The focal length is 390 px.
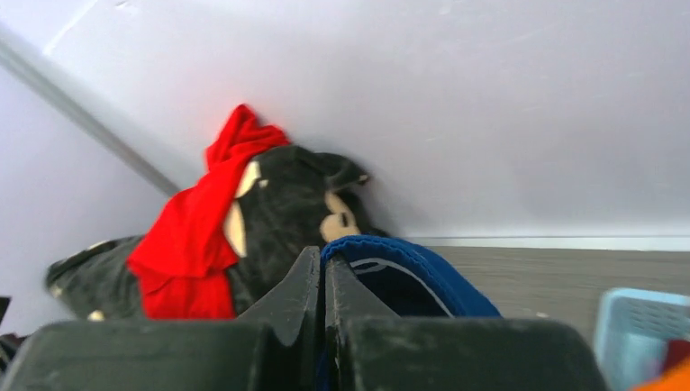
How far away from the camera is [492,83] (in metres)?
0.436

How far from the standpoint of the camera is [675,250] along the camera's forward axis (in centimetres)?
49.0

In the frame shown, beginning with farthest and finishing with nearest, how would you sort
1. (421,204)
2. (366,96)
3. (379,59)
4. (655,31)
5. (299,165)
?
(421,204), (299,165), (366,96), (379,59), (655,31)

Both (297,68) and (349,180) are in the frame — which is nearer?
(297,68)

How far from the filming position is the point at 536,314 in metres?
0.526

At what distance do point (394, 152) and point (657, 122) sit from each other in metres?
0.298

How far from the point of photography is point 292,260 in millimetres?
570

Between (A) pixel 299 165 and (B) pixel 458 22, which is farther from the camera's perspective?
(A) pixel 299 165

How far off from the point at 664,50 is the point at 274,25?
1.299 feet

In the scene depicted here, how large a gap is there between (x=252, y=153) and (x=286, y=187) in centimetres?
8.3

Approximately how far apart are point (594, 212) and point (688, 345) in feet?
0.612

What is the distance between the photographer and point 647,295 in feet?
1.319

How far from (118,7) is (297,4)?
0.290 meters

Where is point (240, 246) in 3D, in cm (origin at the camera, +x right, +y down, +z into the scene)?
(-15.4, 7.5, 56.5)

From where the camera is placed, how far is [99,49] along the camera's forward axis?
630 millimetres

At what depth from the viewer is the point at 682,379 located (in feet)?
1.108

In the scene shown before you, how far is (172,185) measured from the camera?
937 mm

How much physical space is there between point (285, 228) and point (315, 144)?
15.1 cm

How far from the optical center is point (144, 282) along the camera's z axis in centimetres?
61.7

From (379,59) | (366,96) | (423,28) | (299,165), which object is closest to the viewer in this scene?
(423,28)

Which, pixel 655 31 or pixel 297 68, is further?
pixel 297 68

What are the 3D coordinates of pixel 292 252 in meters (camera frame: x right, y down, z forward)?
(-0.077, 0.084, 0.566)

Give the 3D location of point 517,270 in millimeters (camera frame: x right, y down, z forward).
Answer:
(255, 112, 581)
